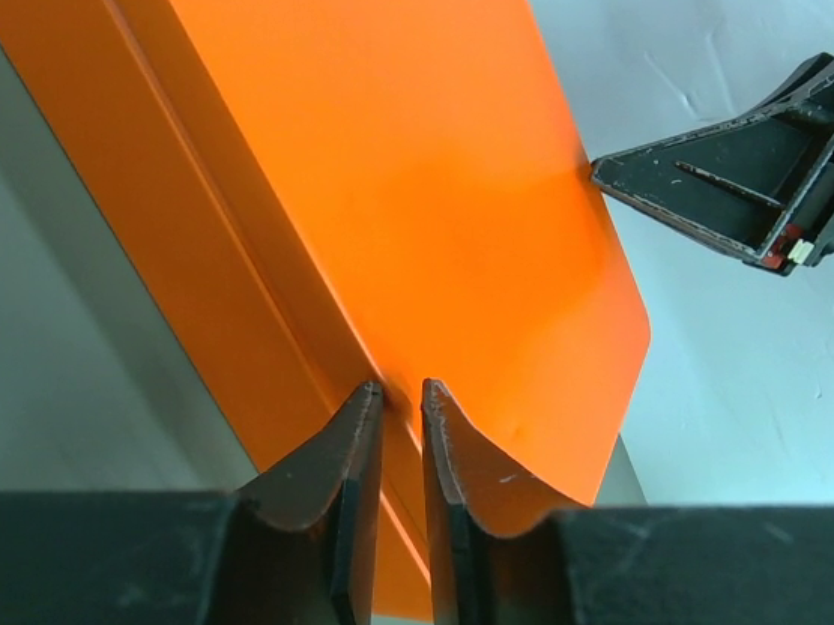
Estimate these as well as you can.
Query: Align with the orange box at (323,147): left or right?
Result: Left.
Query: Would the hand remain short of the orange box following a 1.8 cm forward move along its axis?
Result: Yes.
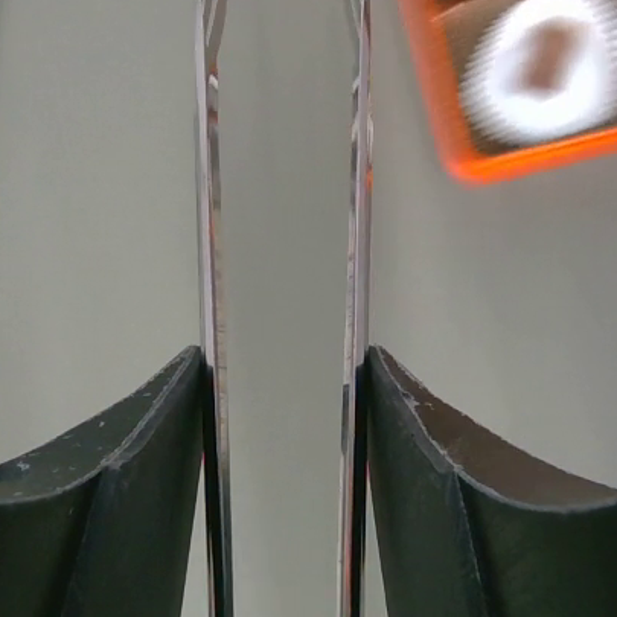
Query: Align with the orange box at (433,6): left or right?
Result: Right.
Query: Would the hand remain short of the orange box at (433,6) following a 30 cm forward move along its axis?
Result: No.
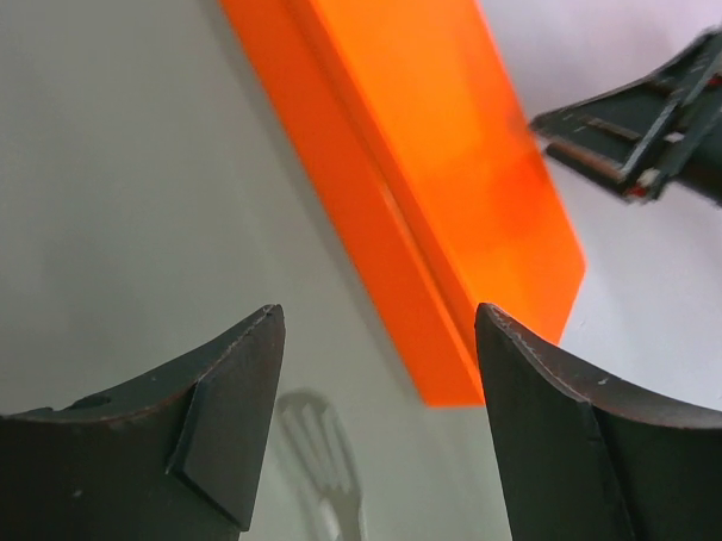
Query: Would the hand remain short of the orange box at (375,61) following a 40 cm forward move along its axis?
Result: No.
